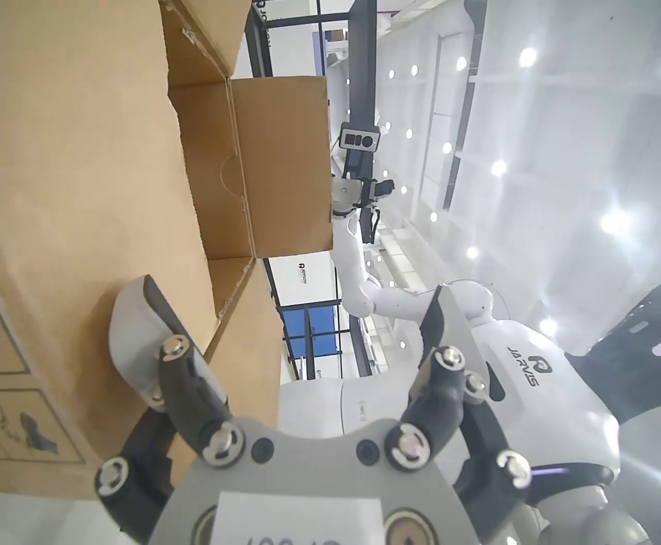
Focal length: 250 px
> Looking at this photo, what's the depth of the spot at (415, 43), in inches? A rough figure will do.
184
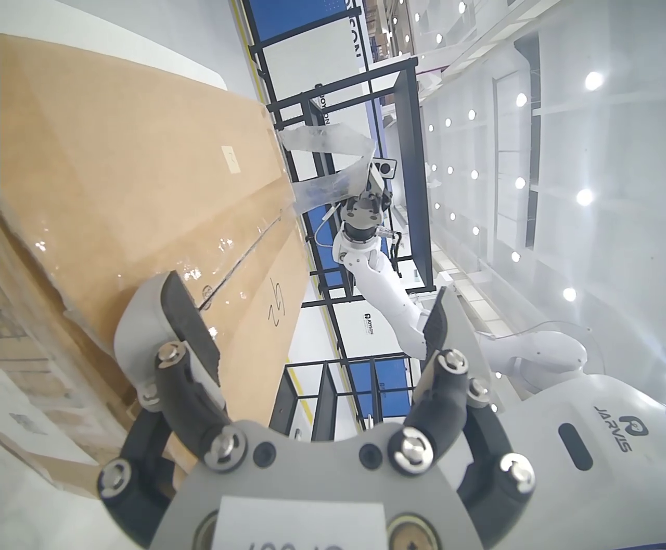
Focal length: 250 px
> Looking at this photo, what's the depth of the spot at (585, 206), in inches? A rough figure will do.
121
